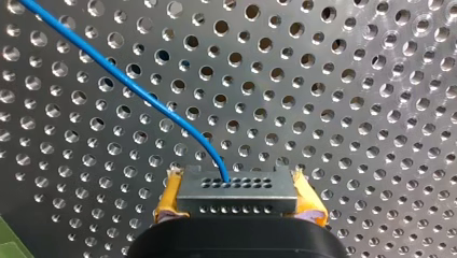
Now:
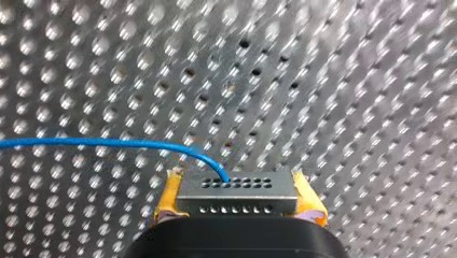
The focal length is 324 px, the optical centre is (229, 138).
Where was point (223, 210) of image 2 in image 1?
moved
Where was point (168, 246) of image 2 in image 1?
on the gripper
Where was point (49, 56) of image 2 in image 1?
out of view
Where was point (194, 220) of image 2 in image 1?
on the gripper
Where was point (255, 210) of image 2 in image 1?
moved
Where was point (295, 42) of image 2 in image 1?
out of view
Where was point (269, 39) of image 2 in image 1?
out of view
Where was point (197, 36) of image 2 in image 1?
out of view
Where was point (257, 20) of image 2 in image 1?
out of view
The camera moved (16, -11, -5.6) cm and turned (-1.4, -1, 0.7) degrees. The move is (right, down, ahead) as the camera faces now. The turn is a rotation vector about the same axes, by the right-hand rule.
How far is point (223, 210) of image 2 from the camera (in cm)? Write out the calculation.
Same point in image 1: it moved, so can't triangulate
Estimated depth ≈ 11.2 cm
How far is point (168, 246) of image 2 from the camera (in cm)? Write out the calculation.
Same point in image 1: it moves with the camera, so can't triangulate
Estimated depth ≈ 7.8 cm
